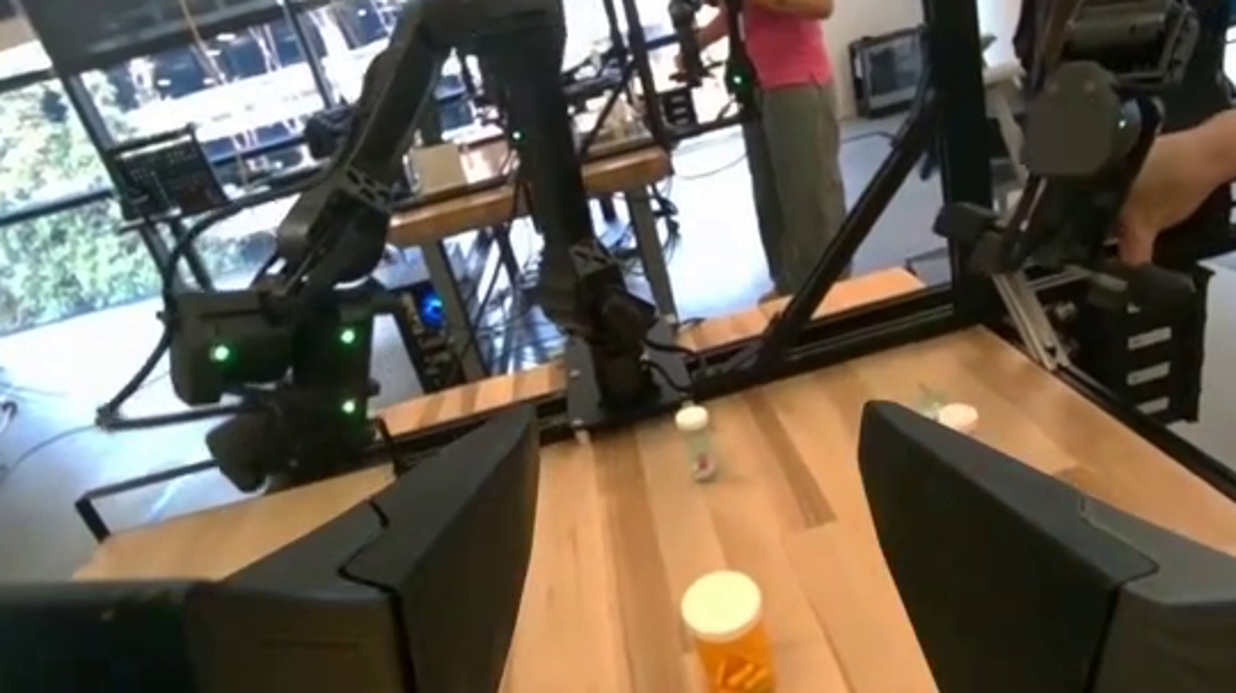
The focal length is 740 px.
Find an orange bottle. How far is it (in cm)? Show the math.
Pixel: (722, 607)
Edges: (696, 649), (766, 636)
Size in pixels = sqrt((766 - 696)^2 + (649 - 636)^2) = 71 px
Actual size ≈ 3.9 cm
Distance from the camera = focal length * actual size / size in pixels = 740 * 3.9 / 71 = 40.6 cm
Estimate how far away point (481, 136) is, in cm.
230.8
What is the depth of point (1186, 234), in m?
0.75
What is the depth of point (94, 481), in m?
2.73
